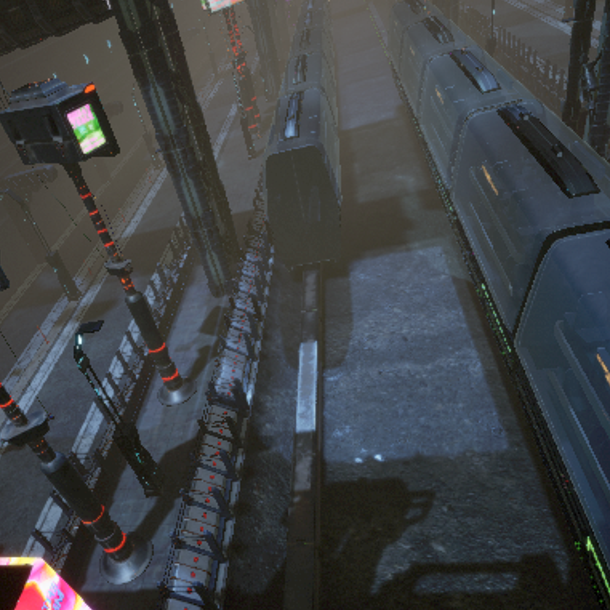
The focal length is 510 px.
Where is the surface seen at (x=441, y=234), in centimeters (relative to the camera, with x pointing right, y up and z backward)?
(580, 288, -2449)

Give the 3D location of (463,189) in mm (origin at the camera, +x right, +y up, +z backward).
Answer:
(5243, 3744, -19359)

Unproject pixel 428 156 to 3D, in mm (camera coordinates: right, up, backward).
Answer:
(5269, 6397, -25323)

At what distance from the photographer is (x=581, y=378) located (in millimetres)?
9685

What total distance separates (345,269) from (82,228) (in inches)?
732

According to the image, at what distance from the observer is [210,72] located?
66047 mm

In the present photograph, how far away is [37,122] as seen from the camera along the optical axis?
11.7 metres

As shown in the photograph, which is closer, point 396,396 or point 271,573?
point 271,573

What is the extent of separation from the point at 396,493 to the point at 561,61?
108ft

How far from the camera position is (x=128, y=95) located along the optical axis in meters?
47.4

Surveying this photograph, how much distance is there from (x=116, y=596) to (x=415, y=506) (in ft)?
25.8

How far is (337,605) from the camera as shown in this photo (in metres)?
11.1

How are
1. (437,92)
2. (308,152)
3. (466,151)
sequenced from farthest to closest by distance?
(437,92) > (308,152) > (466,151)

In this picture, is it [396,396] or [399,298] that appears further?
[399,298]

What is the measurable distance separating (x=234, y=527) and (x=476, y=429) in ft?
24.2

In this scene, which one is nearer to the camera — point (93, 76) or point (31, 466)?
point (31, 466)

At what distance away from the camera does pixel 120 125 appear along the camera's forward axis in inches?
1771

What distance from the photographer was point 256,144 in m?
38.0

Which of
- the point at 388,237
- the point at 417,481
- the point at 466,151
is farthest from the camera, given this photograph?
the point at 388,237

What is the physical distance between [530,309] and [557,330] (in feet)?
4.37

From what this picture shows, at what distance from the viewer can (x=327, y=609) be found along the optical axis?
11.1 m

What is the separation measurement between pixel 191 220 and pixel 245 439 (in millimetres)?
9195

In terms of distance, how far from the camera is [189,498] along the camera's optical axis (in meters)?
11.9
